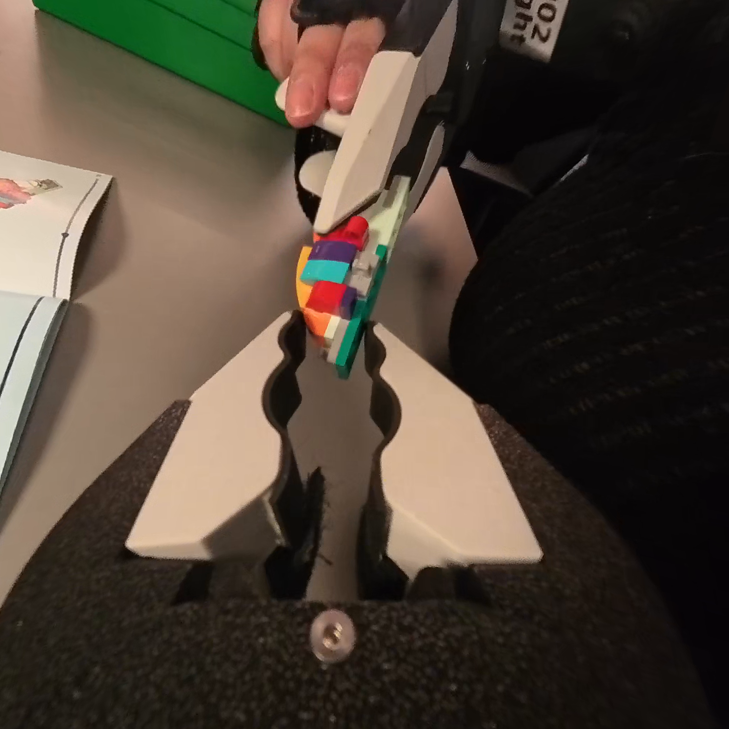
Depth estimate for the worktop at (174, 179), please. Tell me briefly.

28.2 centimeters, roughly.

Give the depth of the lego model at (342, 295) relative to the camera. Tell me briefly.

Roughly 12.6 centimeters.

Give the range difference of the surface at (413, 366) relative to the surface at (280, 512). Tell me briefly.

I'd say 4.0 centimeters.

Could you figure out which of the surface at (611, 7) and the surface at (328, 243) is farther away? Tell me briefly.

That would be the surface at (611, 7).

